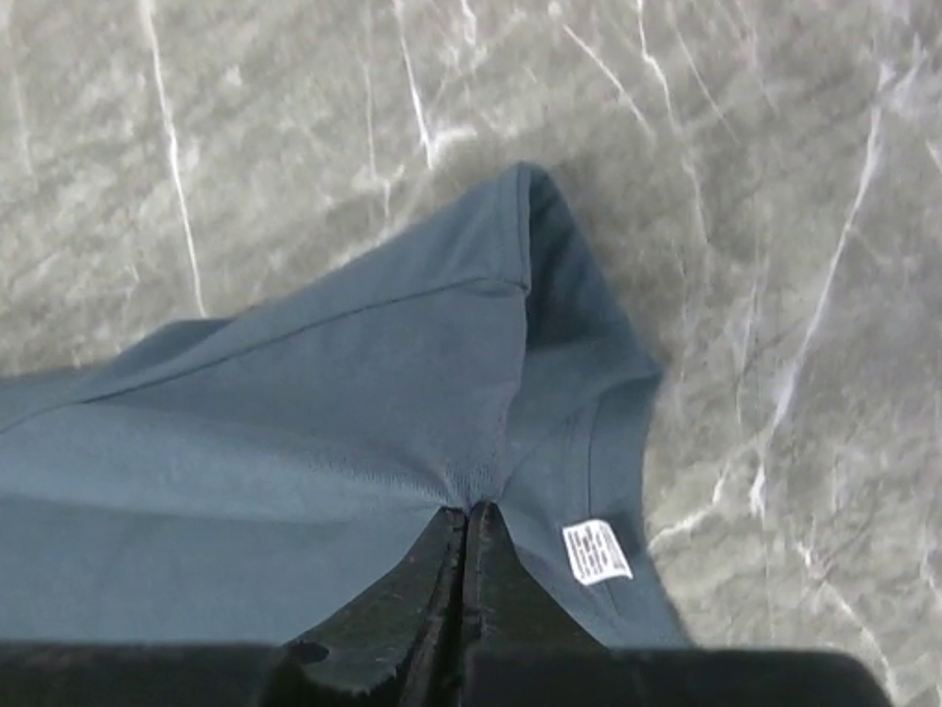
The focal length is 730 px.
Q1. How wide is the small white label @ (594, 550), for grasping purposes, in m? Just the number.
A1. 0.023

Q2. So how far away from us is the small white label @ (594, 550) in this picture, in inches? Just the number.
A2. 12.3

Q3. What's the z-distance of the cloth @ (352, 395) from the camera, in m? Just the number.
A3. 0.284

